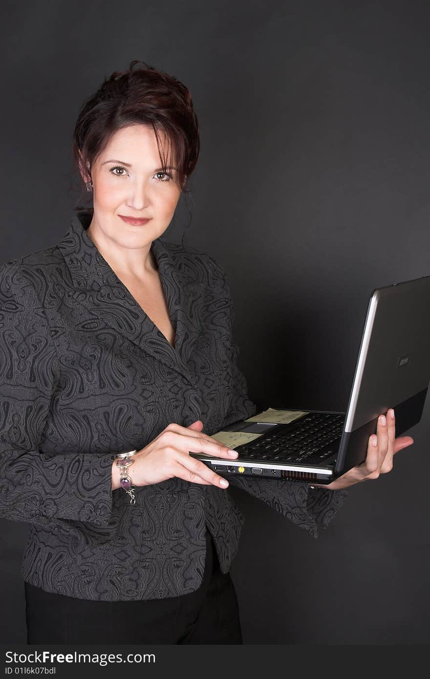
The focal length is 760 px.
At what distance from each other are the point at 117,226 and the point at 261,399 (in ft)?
3.59

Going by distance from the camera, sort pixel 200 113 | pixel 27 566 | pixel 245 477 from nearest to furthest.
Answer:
pixel 245 477, pixel 27 566, pixel 200 113

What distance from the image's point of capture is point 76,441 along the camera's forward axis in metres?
1.60

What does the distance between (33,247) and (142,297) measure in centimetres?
91

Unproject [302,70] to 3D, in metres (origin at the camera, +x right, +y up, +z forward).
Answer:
(0.28, 0.87, 2.46)

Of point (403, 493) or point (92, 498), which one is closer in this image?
point (92, 498)

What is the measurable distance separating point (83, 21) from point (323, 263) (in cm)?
113

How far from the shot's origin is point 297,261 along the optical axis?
2.56 meters

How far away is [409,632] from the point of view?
2.62 m

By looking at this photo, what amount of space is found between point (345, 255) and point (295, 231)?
18 centimetres

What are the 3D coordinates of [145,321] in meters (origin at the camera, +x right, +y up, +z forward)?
(-0.15, 0.04, 1.68)

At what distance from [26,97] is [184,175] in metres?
1.02

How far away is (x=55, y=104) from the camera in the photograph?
2570mm

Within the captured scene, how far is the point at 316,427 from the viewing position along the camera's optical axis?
171 cm

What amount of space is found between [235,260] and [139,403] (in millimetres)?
1085

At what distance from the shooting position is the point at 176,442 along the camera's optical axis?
4.51 ft

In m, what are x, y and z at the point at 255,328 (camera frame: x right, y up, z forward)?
(0.14, 0.04, 2.62)

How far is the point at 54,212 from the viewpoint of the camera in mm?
2605

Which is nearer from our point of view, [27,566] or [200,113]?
[27,566]

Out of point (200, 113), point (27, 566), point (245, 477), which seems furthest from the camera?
point (200, 113)

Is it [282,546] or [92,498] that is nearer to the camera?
[92,498]

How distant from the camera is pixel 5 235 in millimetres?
2607

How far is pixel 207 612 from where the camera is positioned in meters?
1.76
